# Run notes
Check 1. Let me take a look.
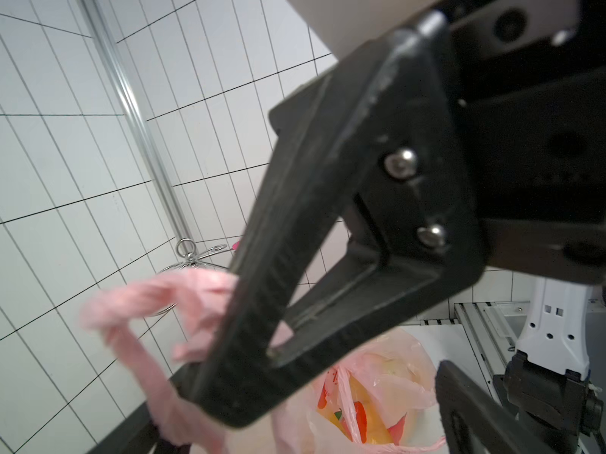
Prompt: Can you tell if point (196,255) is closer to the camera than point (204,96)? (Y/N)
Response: N

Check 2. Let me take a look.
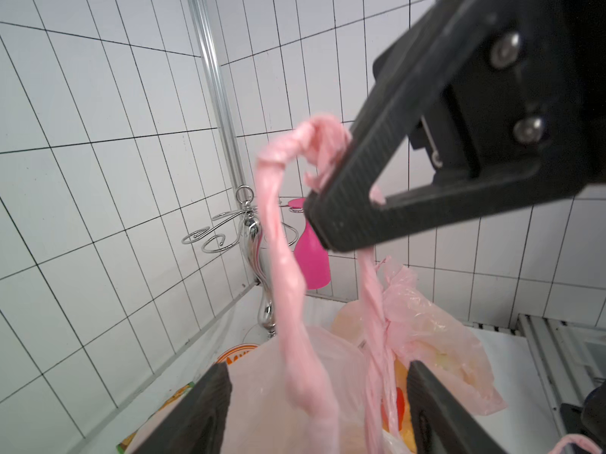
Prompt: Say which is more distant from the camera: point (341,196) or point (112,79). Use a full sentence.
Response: Between point (112,79) and point (341,196), the one that lies farther from the camera is point (112,79).

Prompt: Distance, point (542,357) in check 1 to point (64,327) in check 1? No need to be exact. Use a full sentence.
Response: From point (542,357) in check 1 to point (64,327) in check 1 it is 78 centimeters.

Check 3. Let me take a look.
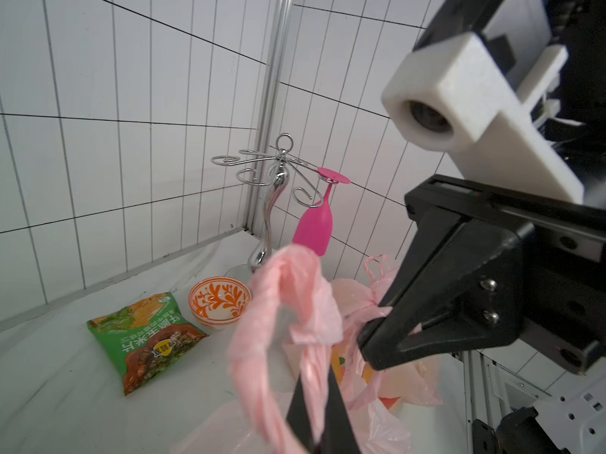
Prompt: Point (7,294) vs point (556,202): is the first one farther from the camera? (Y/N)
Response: Y

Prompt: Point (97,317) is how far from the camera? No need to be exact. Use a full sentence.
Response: Looking through the camera, point (97,317) is about 45 centimeters away.

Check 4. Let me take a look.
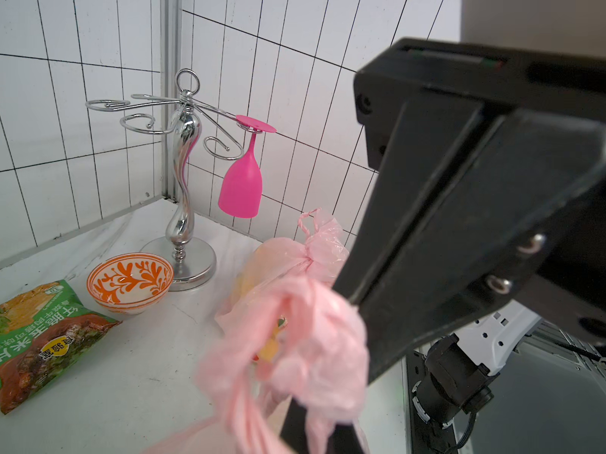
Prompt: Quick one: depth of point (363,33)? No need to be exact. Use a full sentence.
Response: The estimated depth of point (363,33) from the camera is 50 centimeters.

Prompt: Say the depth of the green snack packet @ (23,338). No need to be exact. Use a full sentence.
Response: Relative to the camera, the green snack packet @ (23,338) sits at a depth of 33 centimeters.

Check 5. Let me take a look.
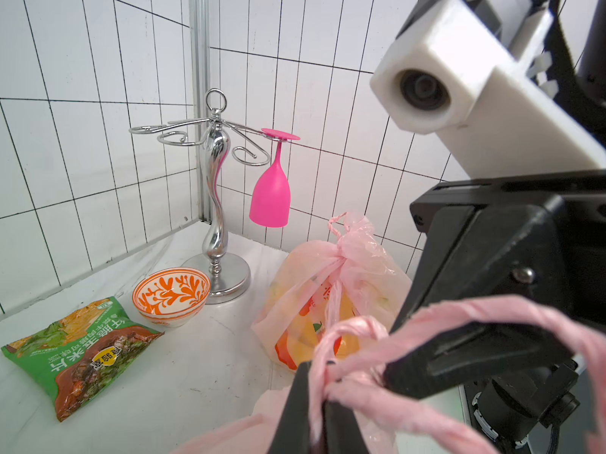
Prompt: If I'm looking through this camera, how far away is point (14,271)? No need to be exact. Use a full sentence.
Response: The depth at point (14,271) is 44 centimeters.

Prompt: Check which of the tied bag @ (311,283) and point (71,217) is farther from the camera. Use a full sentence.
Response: Comparing how far the tied bag @ (311,283) and point (71,217) are from the camera, the farther is point (71,217).

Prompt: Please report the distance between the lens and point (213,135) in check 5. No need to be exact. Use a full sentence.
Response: Point (213,135) in check 5 is at a depth of 42 centimeters.

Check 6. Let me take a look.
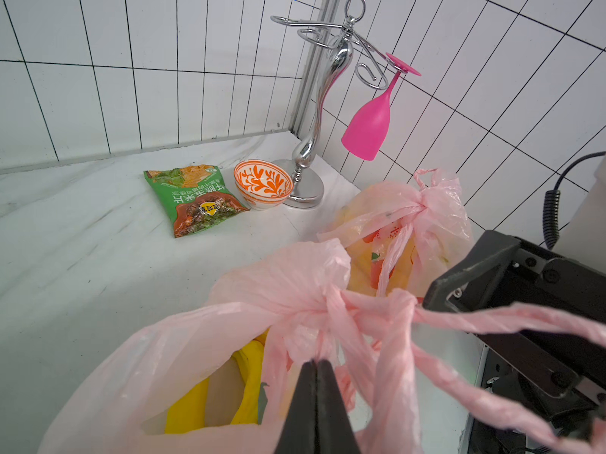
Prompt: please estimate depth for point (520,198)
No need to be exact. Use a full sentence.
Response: Measured from the camera, point (520,198) is 53 centimeters away.

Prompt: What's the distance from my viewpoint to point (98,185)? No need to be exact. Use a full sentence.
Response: Judging by eye, point (98,185) is 42 centimeters from the camera.

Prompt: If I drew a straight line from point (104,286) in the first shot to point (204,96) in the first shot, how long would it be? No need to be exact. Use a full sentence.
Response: The 3D distance between point (104,286) in the first shot and point (204,96) in the first shot comes to 46 centimeters.

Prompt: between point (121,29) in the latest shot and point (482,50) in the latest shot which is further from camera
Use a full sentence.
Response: As for point (121,29) in the latest shot and point (482,50) in the latest shot, the farther away is point (482,50) in the latest shot.

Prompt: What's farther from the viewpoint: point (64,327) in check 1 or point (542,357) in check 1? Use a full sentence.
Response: Given point (64,327) in check 1 and point (542,357) in check 1, the farther one from the lens is point (64,327) in check 1.

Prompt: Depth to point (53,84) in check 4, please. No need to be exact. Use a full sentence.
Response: Measured from the camera, point (53,84) in check 4 is 44 centimeters away.

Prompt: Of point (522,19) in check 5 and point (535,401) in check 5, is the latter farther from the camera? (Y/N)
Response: Y

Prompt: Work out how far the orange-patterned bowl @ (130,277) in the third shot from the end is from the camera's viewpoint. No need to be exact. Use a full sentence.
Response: The picture puts the orange-patterned bowl @ (130,277) in the third shot from the end at a depth of 45 centimeters.

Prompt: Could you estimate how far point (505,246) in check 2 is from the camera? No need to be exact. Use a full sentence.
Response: The camera is separated from point (505,246) in check 2 by 52 centimeters.

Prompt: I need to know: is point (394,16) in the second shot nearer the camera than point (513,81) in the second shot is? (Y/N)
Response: N

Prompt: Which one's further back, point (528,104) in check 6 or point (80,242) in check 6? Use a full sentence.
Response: Depth comparison of point (528,104) in check 6 and point (80,242) in check 6: the farther is point (528,104) in check 6.

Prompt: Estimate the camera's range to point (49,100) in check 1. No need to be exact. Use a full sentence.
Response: In camera coordinates, point (49,100) in check 1 has a depth of 52 centimeters.

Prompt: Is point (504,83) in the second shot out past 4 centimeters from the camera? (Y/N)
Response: Y

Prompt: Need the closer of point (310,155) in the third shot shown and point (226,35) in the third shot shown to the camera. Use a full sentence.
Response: Comparing point (310,155) in the third shot shown with point (226,35) in the third shot shown, the nearer to the camera is point (226,35) in the third shot shown.

